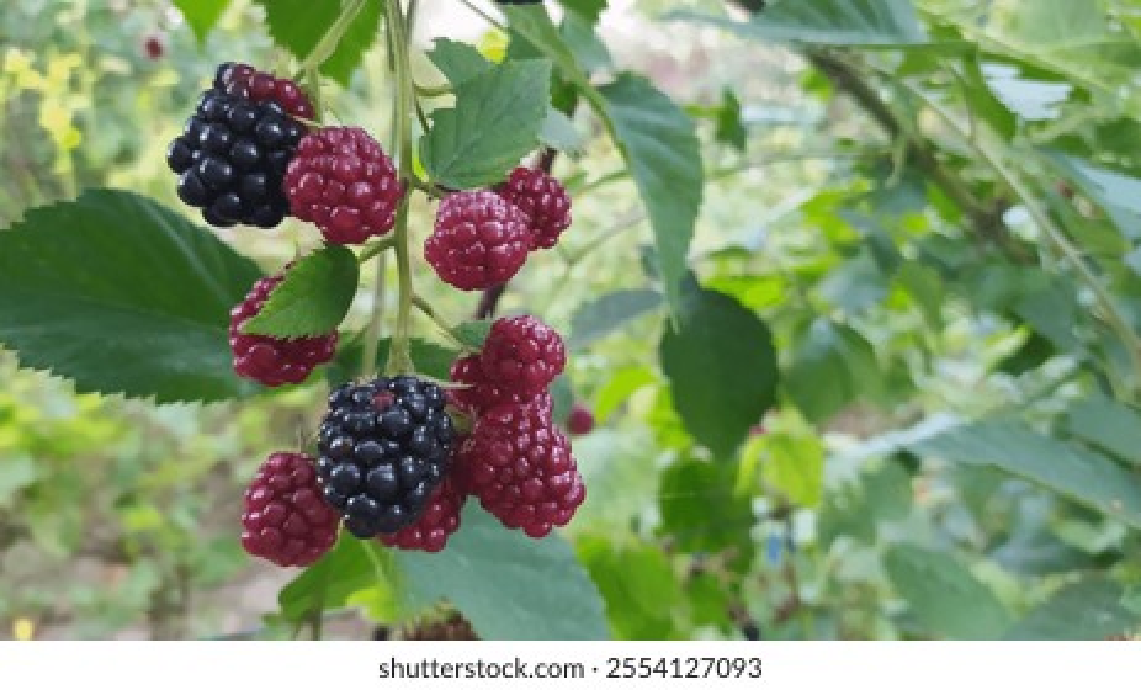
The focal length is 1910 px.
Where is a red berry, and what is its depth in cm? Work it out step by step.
Location: (521, 469)
Opposite edges: (481, 417), (563, 523)
Apparent size = √((563 − 481)² + (523 − 417)²) = 134 px
Physical size ≈ 2.0 cm
Depth = focal length × physical size ÷ apparent size = 1910 × 2.0 ÷ 134 = 28.5 cm
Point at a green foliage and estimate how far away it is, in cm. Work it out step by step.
Location: (486, 124)
Opposite edges: (434, 181), (548, 62)
Apparent size = √((548 − 434)² + (181 − 62)²) = 165 px
Physical size ≈ 2.4 cm
Depth = focal length × physical size ÷ apparent size = 1910 × 2.4 ÷ 165 = 27.8 cm
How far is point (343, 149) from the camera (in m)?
0.27
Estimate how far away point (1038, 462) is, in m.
0.40
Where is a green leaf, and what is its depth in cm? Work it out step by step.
Location: (659, 171)
Opposite edges: (637, 77), (676, 314)
Apparent size = √((676 − 637)² + (314 − 77)²) = 240 px
Physical size ≈ 4.3 cm
Depth = focal length × physical size ÷ apparent size = 1910 × 4.3 ÷ 240 = 34.2 cm
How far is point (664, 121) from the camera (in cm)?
35.2
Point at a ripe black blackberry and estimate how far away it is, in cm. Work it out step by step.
Location: (383, 452)
Opposite edges: (358, 535), (405, 378)
Apparent size = √((405 − 358)² + (535 − 378)²) = 164 px
Physical size ≈ 2.4 cm
Depth = focal length × physical size ÷ apparent size = 1910 × 2.4 ÷ 164 = 28.0 cm
